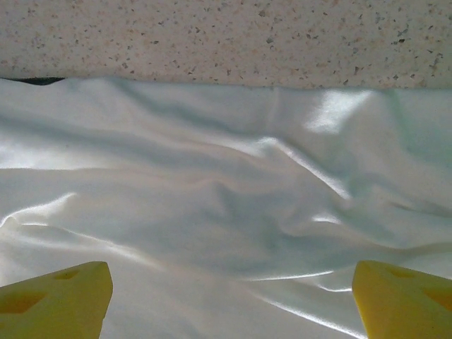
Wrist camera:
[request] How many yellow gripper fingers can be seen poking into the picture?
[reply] Two
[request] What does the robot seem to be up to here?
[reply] It seems to be getting ready to handle or smooth out a piece of shiny fabric, though no contact is visible yet.
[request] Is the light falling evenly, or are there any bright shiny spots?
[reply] The light is uneven, with bright glare along some of the folds.
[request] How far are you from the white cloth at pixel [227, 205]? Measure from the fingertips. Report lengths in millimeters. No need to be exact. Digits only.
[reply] 95
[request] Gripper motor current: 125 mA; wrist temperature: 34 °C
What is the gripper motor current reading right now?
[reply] 125 mA
